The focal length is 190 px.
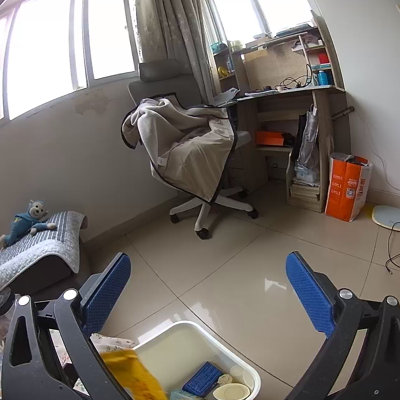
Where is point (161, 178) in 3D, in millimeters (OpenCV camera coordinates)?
(-168, -92, 812)

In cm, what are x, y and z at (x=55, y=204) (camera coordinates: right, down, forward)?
(-92.5, 2.7, 96.8)

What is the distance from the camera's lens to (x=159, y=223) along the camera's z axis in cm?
132.4

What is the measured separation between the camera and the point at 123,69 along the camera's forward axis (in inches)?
42.10

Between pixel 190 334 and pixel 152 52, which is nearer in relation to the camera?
pixel 190 334

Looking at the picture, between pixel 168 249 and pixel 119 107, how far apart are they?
38.20 inches

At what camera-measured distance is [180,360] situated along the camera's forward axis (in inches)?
12.77

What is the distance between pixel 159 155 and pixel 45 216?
75.2 centimetres

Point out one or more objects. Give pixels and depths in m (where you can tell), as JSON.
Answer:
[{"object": "orange bag", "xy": [346, 188], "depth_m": 0.760}, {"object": "loose cable", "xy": [395, 247]}, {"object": "paper cup", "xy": [231, 392]}, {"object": "wrapper", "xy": [135, 371]}, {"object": "blanket-draped office chair", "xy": [197, 154], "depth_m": 0.810}, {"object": "bin", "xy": [178, 330], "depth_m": 0.321}]

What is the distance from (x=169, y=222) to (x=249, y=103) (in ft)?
3.432

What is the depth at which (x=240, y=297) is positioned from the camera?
0.641 meters

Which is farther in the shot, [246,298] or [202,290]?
[202,290]

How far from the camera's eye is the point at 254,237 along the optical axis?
3.089 ft

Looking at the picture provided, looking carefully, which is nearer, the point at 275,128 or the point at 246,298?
the point at 246,298

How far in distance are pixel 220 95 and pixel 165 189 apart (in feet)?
2.822

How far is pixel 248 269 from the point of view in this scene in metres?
0.759

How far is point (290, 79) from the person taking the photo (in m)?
1.058

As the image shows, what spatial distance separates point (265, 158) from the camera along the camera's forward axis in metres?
1.578
